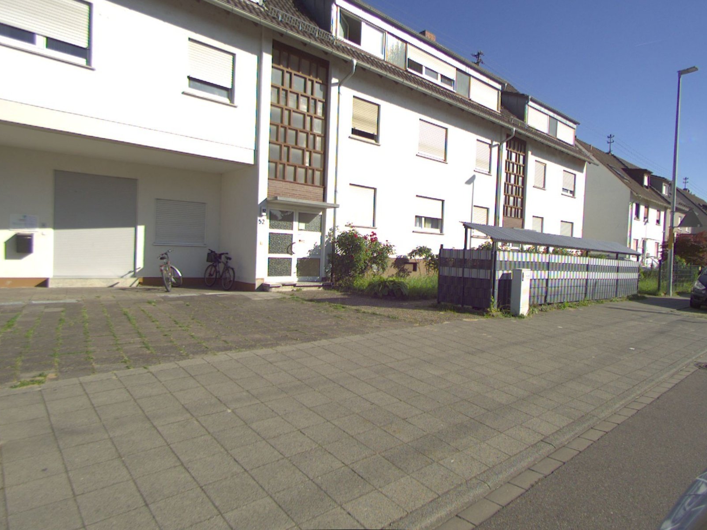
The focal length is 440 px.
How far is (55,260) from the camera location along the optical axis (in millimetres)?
11526

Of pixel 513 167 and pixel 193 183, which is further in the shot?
pixel 513 167

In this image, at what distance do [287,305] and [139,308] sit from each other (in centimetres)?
281

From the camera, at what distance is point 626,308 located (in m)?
11.4

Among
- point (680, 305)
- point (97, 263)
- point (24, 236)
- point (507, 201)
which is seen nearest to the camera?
point (24, 236)

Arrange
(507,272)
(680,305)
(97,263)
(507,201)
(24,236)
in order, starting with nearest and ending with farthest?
1. (507,272)
2. (24,236)
3. (97,263)
4. (680,305)
5. (507,201)

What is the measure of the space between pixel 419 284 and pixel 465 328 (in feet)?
17.2

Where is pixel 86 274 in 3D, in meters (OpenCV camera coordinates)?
(-7.20, 0.23, 11.92)

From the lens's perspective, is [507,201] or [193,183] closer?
[193,183]

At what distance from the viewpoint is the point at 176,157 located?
11560mm

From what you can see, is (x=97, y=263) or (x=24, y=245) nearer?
(x=24, y=245)

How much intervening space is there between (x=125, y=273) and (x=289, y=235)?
468 cm

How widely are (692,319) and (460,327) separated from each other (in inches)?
279

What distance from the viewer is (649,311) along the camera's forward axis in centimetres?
1133

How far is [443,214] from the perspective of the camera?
57.1 ft

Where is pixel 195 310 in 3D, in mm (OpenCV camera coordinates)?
(-3015, 833, 8409)

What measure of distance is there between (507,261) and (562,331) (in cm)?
206

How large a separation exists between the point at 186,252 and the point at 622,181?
1247 inches

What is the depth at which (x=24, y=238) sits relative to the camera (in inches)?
427

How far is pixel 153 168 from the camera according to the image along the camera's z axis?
1260 centimetres

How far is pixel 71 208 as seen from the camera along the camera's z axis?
459 inches

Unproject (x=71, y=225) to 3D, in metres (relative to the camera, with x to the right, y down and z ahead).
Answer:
(-7.45, -1.01, 11.68)

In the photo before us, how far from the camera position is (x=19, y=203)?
11.0 metres
